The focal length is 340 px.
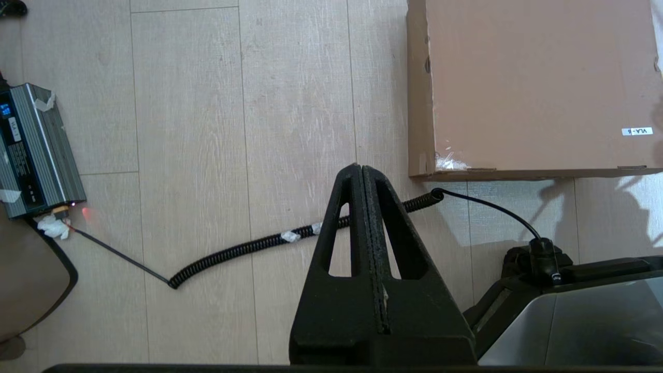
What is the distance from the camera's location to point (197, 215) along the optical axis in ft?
1.916

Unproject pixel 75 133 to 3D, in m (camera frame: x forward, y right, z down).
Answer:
(0.572, -0.436, -0.098)

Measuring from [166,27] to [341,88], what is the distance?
0.316 meters

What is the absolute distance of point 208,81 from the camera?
57.3 centimetres

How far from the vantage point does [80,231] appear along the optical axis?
577 millimetres

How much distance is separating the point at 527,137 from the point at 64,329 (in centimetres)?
81.6

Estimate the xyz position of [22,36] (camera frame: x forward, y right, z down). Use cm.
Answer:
(56.3, -51.6, -25.9)

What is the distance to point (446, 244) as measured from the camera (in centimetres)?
60.1

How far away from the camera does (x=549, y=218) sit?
587 millimetres

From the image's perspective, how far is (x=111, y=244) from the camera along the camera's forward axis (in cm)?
58.6

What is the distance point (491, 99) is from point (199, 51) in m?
0.472

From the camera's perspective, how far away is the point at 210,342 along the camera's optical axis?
60.1cm

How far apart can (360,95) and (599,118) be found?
344 mm

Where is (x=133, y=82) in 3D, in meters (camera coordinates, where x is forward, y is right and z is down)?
(0.573, -0.337, -0.186)

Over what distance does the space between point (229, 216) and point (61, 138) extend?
0.304 meters

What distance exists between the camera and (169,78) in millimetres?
573

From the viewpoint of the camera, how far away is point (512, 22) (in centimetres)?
47.0

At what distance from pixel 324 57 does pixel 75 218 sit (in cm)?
51.0
